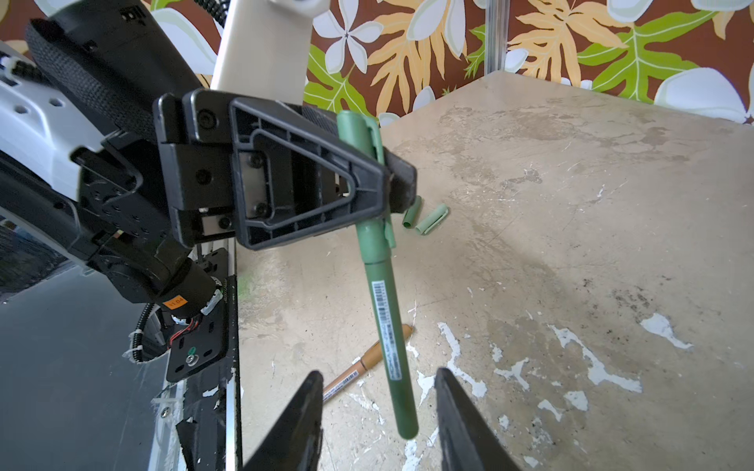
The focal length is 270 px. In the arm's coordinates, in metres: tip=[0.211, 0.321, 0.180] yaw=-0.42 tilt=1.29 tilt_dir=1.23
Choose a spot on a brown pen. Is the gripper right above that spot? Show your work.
Brown pen: at (373, 357)
Where the gripper would land: (387, 407)
Gap right in the image ≈ -0.041 m
Gap up in the image ≈ 0.080 m
Image right, in the arm's axes = (cos(yaw), sin(yaw)) = (cos(-0.42), sin(-0.42)) = (0.913, -0.408)
Image up, in the arm's axes = (-sin(yaw), cos(yaw)) = (0.408, 0.913)
Move = gap right * image right + gap up * image up = -0.041 * (0.913, -0.408) + 0.080 * (0.408, 0.913) = (-0.005, 0.090) m
Goal = tip + move = (0.211, 0.321) + (-0.005, 0.090) = (0.206, 0.411) m
Distance to move = sqrt((-0.005)^2 + 0.090^2) = 0.090 m
Lined up (within 0.02 m)? 0.090 >= 0.02, so no
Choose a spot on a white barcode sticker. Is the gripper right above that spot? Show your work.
White barcode sticker: at (378, 285)
Where the gripper would land: (387, 407)
Gap right in the image ≈ 0.005 m (as if seen from straight overhead; perspective puts the point's pixel left of the landing spot)
Gap up in the image ≈ 0.031 m
Image right, in the arm's axes = (cos(yaw), sin(yaw)) = (cos(-0.42), sin(-0.42)) = (0.913, -0.408)
Image up, in the arm's axes = (-sin(yaw), cos(yaw)) = (0.408, 0.913)
Move = gap right * image right + gap up * image up = 0.005 * (0.913, -0.408) + 0.031 * (0.408, 0.913) = (0.017, 0.026) m
Goal = tip + move = (0.211, 0.321) + (0.017, 0.026) = (0.228, 0.347) m
Distance to move = sqrt(0.017^2 + 0.026^2) = 0.031 m
Lined up (within 0.02 m)? 0.031 >= 0.02, so no
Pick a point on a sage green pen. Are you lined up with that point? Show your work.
Sage green pen: at (357, 128)
Where the gripper would land: (387, 407)
Gap right in the image ≈ 0.007 m (as if seen from straight overhead; perspective puts the point's pixel left of the landing spot)
Gap up in the image ≈ 0.069 m
Image right, in the arm's axes = (cos(yaw), sin(yaw)) = (cos(-0.42), sin(-0.42)) = (0.913, -0.408)
Image up, in the arm's axes = (-sin(yaw), cos(yaw)) = (0.408, 0.913)
Move = gap right * image right + gap up * image up = 0.007 * (0.913, -0.408) + 0.069 * (0.408, 0.913) = (0.035, 0.060) m
Goal = tip + move = (0.211, 0.321) + (0.035, 0.060) = (0.246, 0.381) m
Distance to move = sqrt(0.035^2 + 0.060^2) = 0.069 m
Lined up (within 0.02 m)? 0.069 >= 0.02, so no
